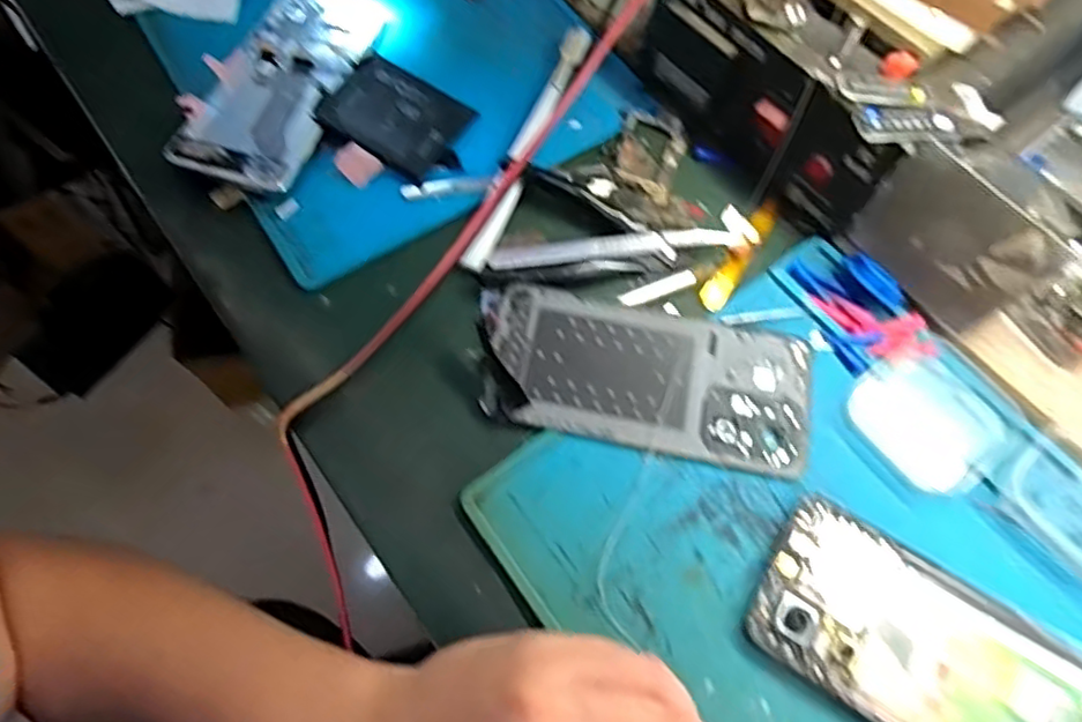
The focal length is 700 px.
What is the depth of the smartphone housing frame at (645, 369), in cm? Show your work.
Edges: (482, 342), (809, 409)
True size ~ 16.5 cm
Size in pixels = sqrt((809 - 482)**2 + (409 - 342)**2) = 334 px
Depth = focal length * true size / size in pixels = 700 * 16.5 / 334 = 34.6 cm
